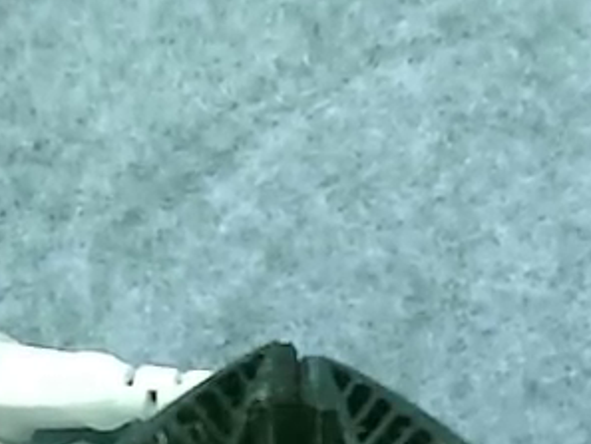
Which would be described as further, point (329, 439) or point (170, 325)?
point (170, 325)

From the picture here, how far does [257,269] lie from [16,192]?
67 millimetres

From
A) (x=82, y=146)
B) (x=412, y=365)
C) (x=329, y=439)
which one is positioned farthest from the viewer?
(x=82, y=146)

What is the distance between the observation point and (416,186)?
21.2 cm

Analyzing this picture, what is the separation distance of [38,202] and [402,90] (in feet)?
0.314

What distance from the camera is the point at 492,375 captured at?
194mm

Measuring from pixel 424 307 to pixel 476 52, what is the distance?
66 mm

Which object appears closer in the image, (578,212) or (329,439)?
(329,439)

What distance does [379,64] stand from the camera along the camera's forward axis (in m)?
0.225

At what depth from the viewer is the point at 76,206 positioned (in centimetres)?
23.1

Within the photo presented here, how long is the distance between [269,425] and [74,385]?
0.233 feet

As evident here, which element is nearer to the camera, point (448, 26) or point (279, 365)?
point (279, 365)

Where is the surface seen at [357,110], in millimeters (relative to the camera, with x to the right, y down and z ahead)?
(15, -28, 223)

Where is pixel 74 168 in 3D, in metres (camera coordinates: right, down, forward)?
(-0.056, -0.014, 0.234)

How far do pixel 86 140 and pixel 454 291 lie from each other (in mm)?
103

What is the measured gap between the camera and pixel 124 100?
9.37 inches

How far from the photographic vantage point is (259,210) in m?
0.220

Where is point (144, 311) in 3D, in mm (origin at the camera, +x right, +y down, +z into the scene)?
(-36, 21, 217)

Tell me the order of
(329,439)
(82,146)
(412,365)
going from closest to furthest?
(329,439), (412,365), (82,146)

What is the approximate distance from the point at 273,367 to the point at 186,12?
0.461 feet

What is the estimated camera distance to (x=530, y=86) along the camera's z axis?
21.4 centimetres

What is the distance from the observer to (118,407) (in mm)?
176

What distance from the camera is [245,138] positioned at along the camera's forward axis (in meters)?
0.227
